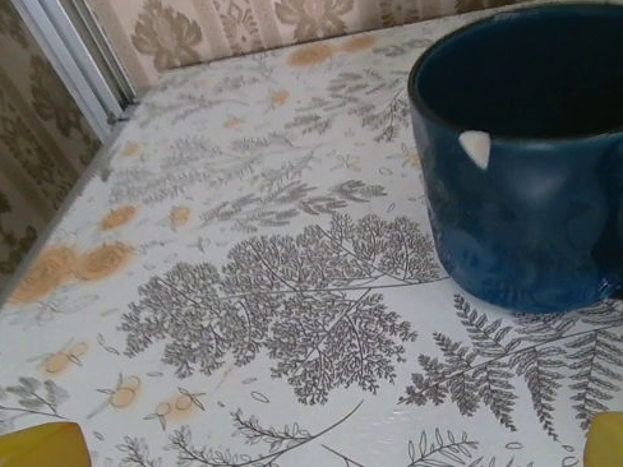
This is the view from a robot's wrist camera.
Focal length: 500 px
> Where along the depth axis is the spot at 443,433, counting from the camera?
(A) 662 millimetres
(B) 264 millimetres
(C) 167 millimetres
(D) 418 millimetres
C
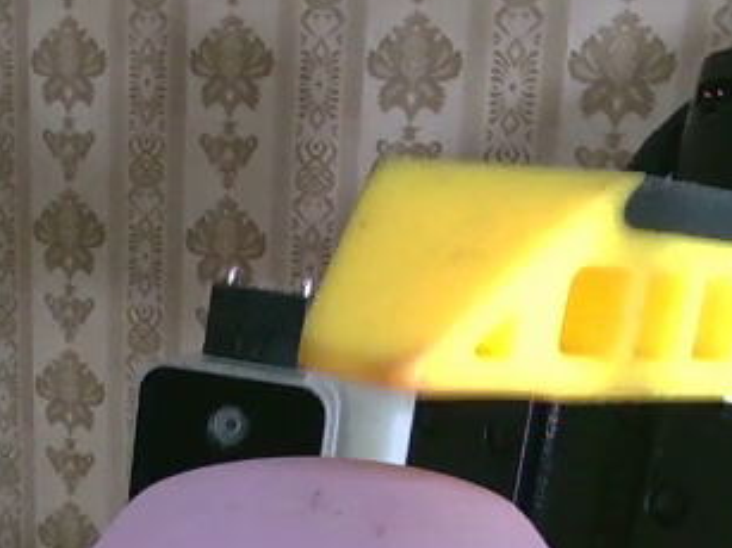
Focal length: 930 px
> Where along the depth axis is the spot at 127,139, counting from the camera?
(A) 5407 millimetres
(B) 2795 millimetres
(C) 1445 millimetres
(D) 747 millimetres
D
